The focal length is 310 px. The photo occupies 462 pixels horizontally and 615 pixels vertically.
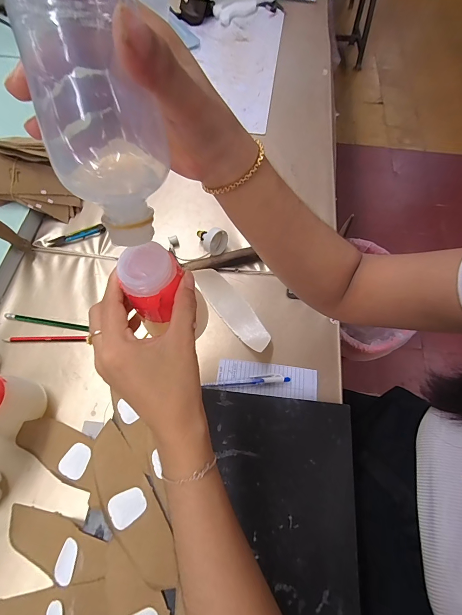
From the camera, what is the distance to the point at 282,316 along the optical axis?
485 millimetres

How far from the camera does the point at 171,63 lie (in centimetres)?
14.3

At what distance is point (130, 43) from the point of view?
0.408 feet

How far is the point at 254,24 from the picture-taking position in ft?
2.831

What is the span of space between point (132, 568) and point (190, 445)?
215mm

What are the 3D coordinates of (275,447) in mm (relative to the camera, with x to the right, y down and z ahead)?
(55, 173, 382)

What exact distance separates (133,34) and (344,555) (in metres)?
0.462

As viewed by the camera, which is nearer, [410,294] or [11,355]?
[410,294]

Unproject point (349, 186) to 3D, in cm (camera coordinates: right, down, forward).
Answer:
(60.8, -61.9, 158.2)

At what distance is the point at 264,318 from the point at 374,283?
0.665ft

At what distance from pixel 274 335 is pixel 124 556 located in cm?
32.1

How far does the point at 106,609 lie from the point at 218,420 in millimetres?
212

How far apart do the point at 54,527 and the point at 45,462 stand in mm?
74

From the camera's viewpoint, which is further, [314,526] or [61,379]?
[61,379]

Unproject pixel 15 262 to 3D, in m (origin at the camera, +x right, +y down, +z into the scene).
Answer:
(-0.350, -0.074, 0.503)

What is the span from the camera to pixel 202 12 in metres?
0.832

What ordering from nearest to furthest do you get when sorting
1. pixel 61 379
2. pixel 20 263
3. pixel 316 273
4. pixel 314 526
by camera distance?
1. pixel 316 273
2. pixel 314 526
3. pixel 61 379
4. pixel 20 263

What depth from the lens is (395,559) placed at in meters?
0.370

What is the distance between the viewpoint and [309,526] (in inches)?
13.64

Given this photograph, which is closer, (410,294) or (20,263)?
(410,294)

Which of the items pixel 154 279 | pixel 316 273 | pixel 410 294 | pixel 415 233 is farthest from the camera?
pixel 415 233

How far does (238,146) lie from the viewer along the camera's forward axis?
214mm

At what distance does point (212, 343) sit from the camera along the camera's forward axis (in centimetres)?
46.7
